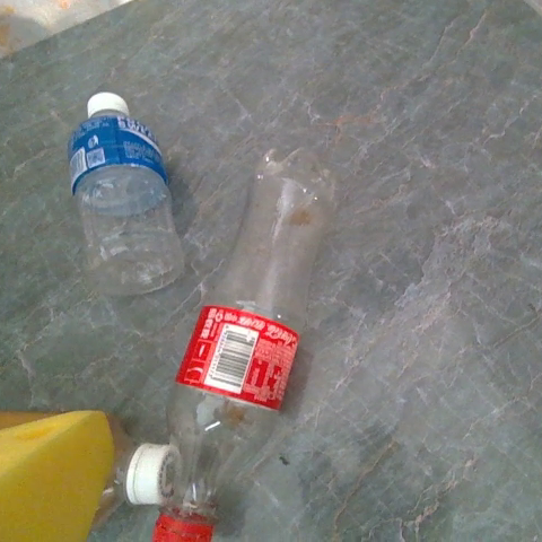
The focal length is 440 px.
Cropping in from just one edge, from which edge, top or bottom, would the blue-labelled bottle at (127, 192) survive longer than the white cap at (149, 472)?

bottom

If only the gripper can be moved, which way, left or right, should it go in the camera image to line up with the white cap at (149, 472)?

left

